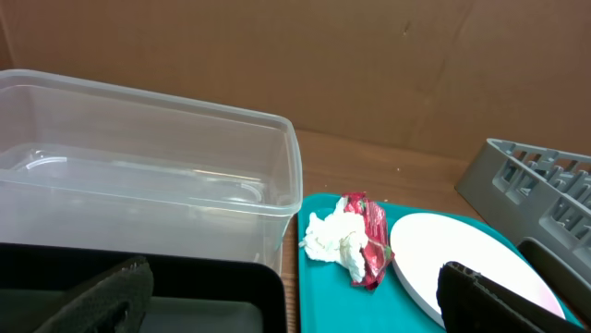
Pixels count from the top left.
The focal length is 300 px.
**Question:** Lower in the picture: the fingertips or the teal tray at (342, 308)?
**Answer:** the teal tray at (342, 308)

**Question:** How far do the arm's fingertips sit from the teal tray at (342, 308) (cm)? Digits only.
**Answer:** 21.6

